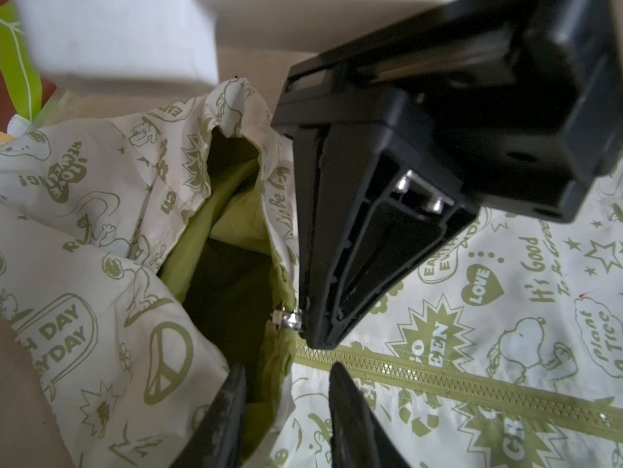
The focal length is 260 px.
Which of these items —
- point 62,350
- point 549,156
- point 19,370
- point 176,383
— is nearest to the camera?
point 549,156

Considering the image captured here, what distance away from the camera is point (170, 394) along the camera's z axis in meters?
0.101

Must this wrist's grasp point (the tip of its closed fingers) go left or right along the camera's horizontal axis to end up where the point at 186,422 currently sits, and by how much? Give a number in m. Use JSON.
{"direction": "left", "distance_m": 0.039}

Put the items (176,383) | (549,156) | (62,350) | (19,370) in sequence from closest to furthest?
(549,156) < (176,383) < (62,350) < (19,370)

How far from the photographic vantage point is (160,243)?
17.2cm

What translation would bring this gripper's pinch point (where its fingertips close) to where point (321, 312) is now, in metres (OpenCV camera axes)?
(0.012, -0.023, 0.001)

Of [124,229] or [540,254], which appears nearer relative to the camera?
[124,229]

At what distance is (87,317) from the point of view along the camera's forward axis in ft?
0.468

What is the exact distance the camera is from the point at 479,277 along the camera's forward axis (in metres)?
0.211

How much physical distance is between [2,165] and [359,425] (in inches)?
10.95

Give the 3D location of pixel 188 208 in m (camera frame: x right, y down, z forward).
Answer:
(-0.089, -0.017, 0.181)

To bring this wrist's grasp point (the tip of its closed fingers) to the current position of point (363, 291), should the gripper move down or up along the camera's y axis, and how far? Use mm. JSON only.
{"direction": "up", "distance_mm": 28}

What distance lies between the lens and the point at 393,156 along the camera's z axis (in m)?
0.072

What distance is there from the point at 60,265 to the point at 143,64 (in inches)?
6.58

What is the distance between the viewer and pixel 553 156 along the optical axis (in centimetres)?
6.7

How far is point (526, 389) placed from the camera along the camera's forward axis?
0.187 meters

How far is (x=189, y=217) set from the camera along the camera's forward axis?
17.9cm

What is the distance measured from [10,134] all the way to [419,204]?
0.403 m

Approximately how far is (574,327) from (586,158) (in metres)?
0.196

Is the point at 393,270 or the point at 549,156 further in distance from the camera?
the point at 393,270

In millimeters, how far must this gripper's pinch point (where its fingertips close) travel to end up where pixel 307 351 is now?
104

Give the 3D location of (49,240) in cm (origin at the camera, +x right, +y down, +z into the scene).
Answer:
(-16.4, 0.4, 14.9)

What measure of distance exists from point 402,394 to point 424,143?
0.175m

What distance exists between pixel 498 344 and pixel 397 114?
199mm

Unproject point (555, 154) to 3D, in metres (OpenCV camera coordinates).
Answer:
(0.056, -0.017, 0.066)

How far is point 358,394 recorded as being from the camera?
0.261ft

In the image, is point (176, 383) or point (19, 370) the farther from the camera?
point (19, 370)
